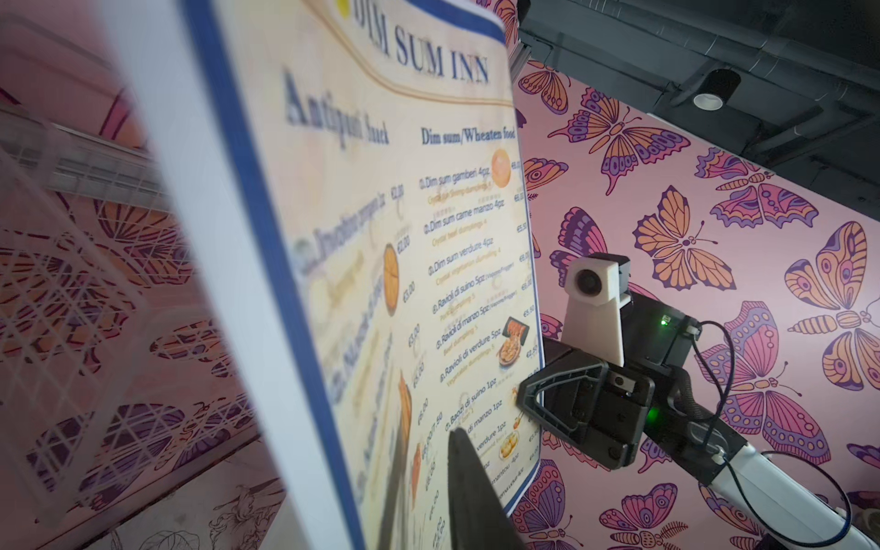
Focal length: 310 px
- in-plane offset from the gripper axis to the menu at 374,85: left by 1.4 cm; up by 9.2 cm
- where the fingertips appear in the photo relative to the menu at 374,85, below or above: below
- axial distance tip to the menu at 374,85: 3.6 cm
